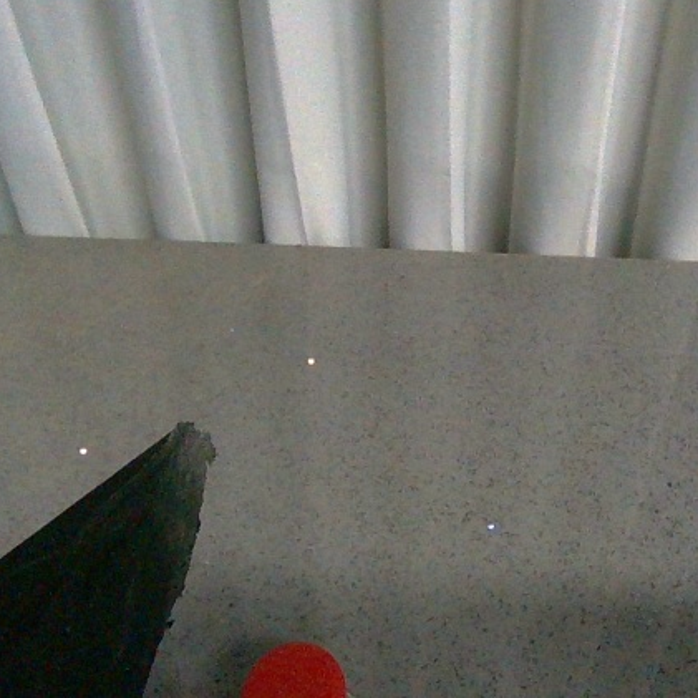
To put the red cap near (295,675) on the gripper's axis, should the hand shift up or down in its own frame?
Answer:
down
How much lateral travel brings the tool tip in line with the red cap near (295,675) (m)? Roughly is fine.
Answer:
left by 0.05m
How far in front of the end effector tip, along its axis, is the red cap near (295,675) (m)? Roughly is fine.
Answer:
around 0.06m
